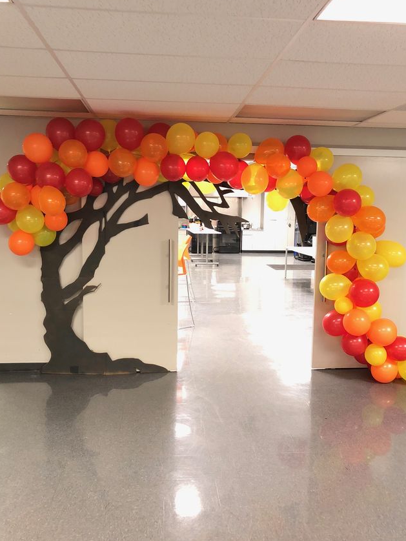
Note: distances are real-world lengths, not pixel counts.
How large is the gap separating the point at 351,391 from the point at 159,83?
2.87 m

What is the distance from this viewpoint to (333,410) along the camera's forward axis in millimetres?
3600

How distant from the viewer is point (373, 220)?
3.87m

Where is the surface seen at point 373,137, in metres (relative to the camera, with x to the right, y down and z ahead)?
(1.55, -1.21, 4.29)

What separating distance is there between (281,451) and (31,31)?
270cm

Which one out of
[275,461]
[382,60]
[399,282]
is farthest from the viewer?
[399,282]

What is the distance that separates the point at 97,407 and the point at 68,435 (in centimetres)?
46

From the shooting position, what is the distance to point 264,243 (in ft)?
51.5

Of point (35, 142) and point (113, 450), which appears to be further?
point (35, 142)

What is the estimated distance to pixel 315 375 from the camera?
4372 mm

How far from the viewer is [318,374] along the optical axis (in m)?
4.40

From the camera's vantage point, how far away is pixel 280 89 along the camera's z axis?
303 cm

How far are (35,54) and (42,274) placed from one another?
7.09ft

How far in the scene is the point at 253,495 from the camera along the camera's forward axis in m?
2.52

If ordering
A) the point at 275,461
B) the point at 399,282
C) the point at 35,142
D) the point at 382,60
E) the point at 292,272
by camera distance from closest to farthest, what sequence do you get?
the point at 382,60 < the point at 275,461 < the point at 35,142 < the point at 399,282 < the point at 292,272

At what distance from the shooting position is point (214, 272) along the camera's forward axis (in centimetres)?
1116

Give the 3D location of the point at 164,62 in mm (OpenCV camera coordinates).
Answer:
(-205, -1101, 2521)

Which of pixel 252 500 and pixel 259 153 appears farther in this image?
pixel 259 153

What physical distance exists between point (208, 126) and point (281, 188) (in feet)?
2.87

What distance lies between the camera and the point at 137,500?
2455mm

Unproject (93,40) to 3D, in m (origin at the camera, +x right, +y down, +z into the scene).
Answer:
(-0.51, -1.07, 2.22)

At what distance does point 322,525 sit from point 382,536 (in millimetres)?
277

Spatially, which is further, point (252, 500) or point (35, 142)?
point (35, 142)
